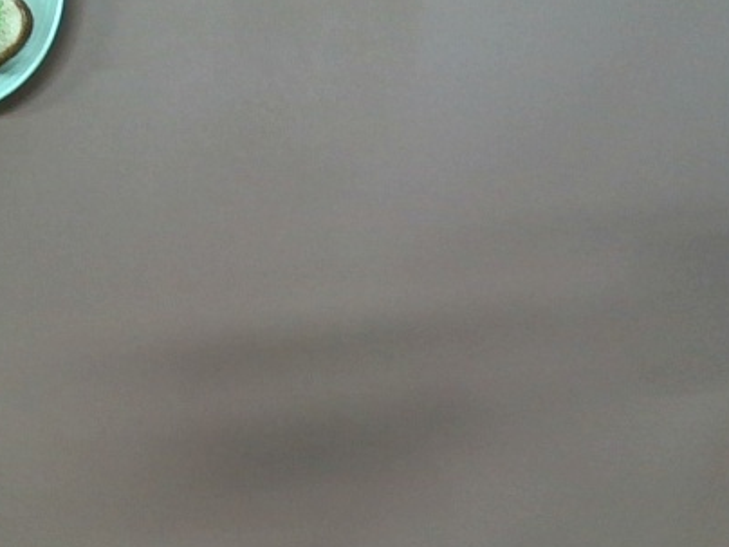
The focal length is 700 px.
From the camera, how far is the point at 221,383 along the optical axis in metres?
0.566

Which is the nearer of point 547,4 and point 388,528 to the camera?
point 547,4

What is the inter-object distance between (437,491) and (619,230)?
0.261 metres

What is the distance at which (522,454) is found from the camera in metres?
0.589

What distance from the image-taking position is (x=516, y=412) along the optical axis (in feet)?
1.912

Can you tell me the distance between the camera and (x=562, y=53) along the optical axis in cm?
54.0

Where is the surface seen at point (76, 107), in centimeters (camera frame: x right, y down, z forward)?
(-21.7, -12.5, 52.7)

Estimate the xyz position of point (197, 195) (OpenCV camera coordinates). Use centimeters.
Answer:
(-12.9, -5.9, 54.2)

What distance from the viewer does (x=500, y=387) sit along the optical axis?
22.77 inches

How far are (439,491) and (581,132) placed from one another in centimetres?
31.2

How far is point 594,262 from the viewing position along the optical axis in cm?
56.6

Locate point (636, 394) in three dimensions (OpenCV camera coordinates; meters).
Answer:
(0.225, 0.101, 0.586)

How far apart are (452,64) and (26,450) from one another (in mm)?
465

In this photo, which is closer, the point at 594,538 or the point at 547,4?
the point at 547,4

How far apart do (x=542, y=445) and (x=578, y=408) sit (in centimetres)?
4.3

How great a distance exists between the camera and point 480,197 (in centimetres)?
55.4

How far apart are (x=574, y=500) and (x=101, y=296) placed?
17.04 inches

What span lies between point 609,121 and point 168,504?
47.3 cm

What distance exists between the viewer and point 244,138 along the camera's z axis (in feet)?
1.762

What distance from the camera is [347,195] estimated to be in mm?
548
